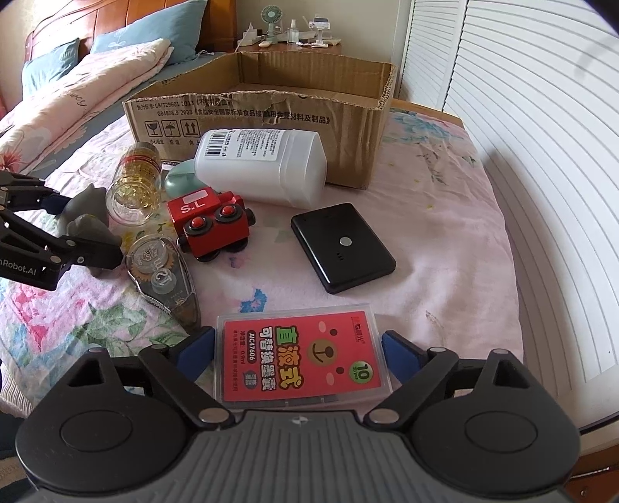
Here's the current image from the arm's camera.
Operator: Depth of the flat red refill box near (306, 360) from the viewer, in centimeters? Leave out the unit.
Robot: 13.0
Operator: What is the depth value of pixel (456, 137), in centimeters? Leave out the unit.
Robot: 33.0
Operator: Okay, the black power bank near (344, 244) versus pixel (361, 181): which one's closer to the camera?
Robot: black power bank near (344, 244)
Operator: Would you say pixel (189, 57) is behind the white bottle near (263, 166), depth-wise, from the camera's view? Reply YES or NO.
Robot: YES.
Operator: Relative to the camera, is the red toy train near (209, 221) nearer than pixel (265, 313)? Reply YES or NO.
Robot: NO.
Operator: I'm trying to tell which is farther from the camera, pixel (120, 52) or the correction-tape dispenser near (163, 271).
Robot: pixel (120, 52)
